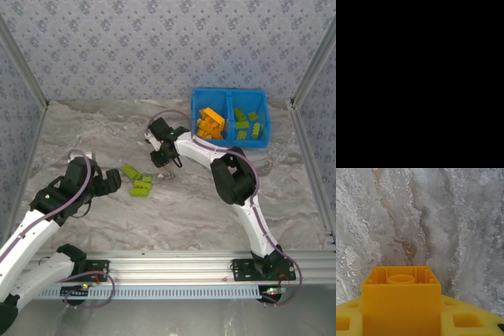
**Please report the distance between the fingertips and the orange brick @ (401, 307). (Unit: metres)**
Approximately 0.027 metres

